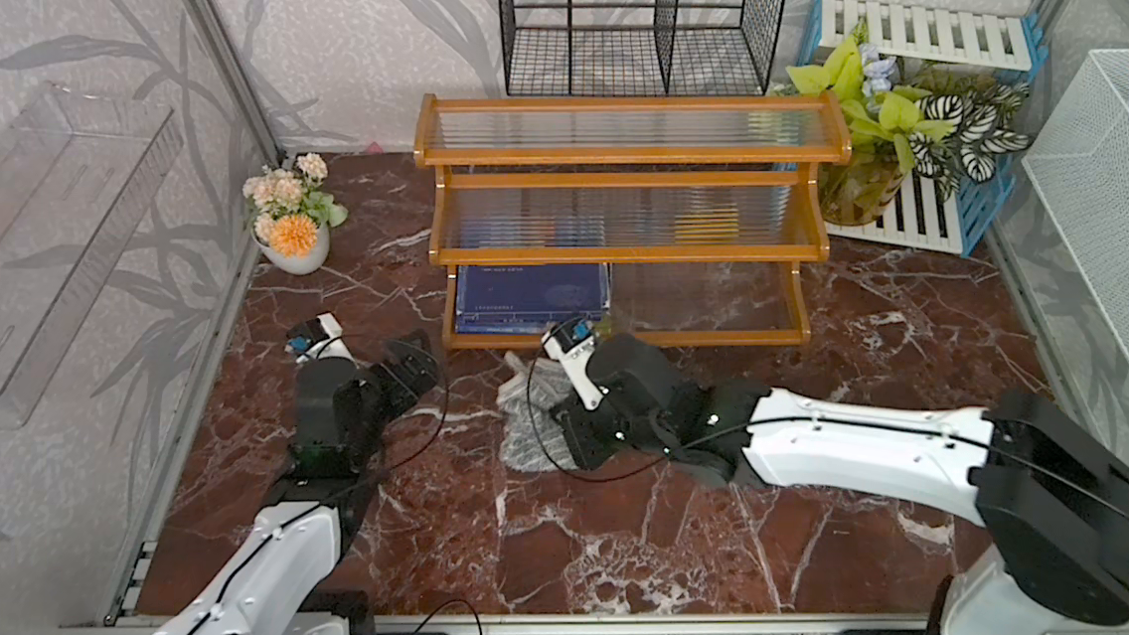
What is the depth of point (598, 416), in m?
0.726
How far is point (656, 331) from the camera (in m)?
1.014
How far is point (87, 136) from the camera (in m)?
0.819
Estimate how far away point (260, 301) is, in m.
1.049
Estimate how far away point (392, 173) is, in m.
1.203
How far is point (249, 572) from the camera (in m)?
0.517
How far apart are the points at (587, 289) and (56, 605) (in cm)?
68.7
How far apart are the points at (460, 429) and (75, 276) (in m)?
0.464
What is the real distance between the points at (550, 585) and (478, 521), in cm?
11.0
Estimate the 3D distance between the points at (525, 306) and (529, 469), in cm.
25.1
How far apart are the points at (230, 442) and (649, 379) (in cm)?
59.7
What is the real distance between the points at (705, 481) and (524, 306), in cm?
42.3
